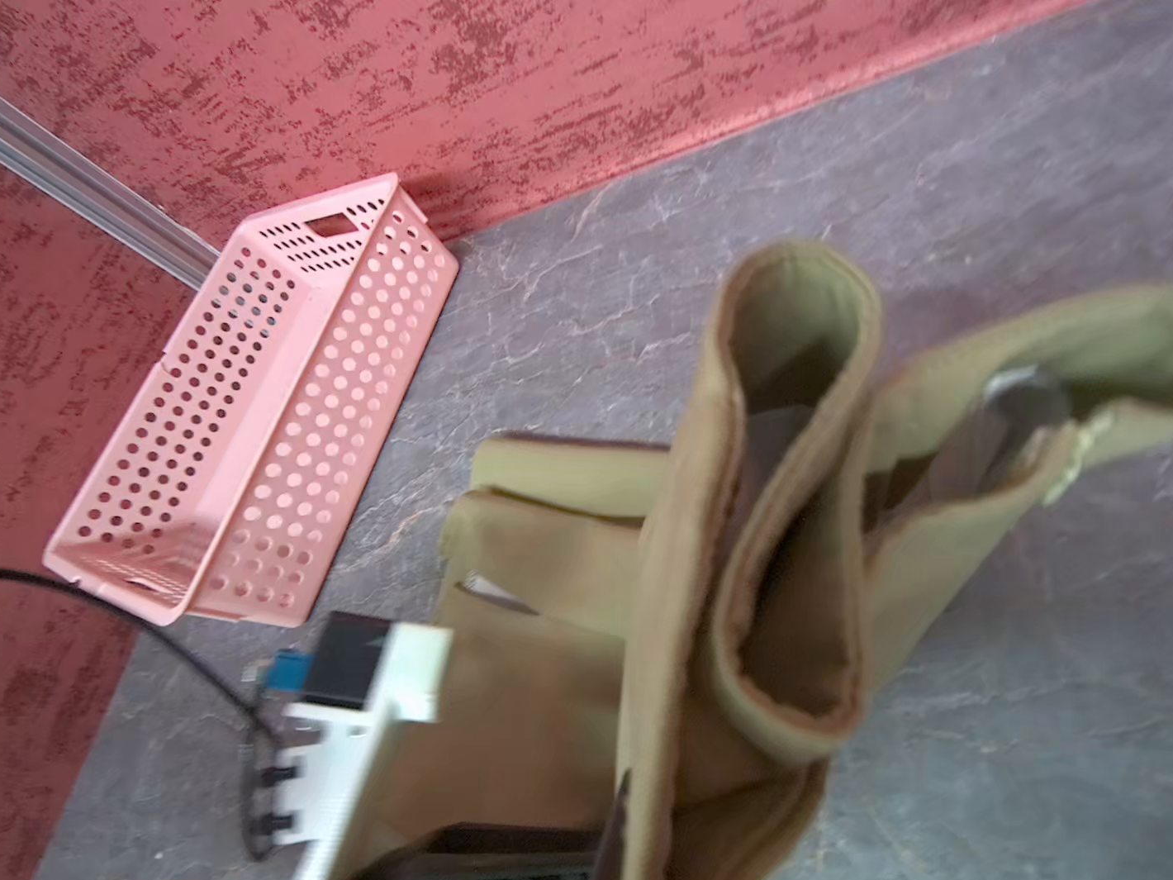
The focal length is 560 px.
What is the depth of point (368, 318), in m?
0.425
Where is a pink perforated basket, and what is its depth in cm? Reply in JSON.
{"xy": [319, 335], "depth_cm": 39.3}
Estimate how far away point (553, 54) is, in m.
0.398
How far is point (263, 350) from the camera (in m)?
0.576
